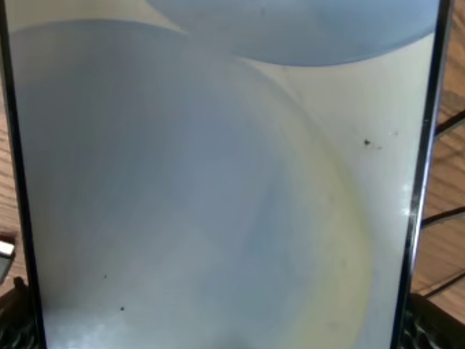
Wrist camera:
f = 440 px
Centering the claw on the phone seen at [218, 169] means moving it 0.0 cm left and 3.6 cm up.
